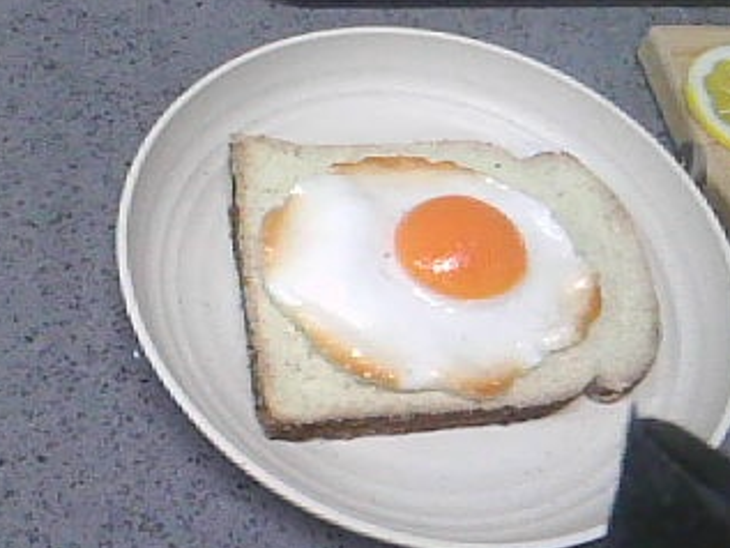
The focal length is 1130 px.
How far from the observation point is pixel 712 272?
1.238 ft

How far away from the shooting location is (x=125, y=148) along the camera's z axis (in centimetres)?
38.6

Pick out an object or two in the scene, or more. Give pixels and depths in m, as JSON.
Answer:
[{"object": "plate", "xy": [468, 514], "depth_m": 0.327}]

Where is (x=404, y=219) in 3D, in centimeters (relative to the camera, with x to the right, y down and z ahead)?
(1.2, -1.7, 35.8)

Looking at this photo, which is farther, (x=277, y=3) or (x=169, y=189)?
(x=277, y=3)

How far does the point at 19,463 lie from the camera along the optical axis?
0.312m

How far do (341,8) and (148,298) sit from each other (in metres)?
0.173

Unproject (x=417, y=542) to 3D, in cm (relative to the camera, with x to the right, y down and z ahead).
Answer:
(1.4, 7.1, 30.6)

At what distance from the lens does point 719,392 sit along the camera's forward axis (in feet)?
1.152

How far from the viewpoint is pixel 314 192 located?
1.174 feet

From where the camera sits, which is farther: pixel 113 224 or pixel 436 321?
pixel 113 224

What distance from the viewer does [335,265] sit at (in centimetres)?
34.3

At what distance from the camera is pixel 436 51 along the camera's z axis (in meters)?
0.409

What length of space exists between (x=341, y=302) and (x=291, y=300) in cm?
1.5

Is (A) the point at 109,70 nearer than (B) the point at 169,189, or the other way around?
(B) the point at 169,189

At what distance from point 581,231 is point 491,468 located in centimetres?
8.7

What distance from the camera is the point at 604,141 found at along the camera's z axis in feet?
1.322

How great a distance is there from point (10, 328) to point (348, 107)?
14.4cm
